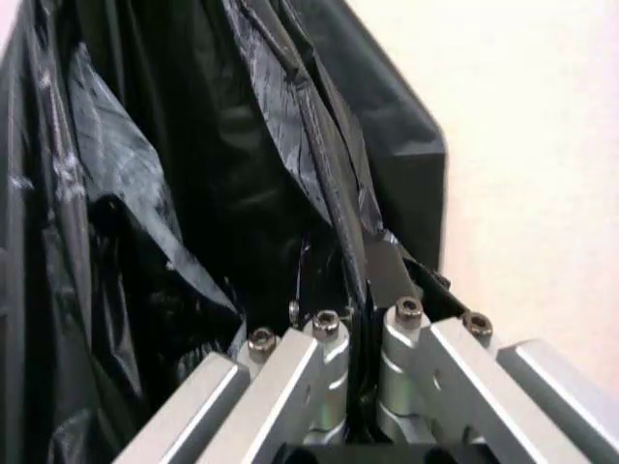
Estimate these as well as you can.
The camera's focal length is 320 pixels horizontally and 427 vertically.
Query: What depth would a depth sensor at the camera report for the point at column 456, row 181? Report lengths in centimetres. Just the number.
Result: 21.3
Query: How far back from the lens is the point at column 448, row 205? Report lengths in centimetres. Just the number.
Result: 21.8
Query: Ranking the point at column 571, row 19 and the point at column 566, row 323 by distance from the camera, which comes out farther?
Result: point at column 566, row 323
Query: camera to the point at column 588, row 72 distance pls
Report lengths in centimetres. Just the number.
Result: 19.4
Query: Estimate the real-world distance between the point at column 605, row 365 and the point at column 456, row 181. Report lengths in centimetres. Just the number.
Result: 18.8
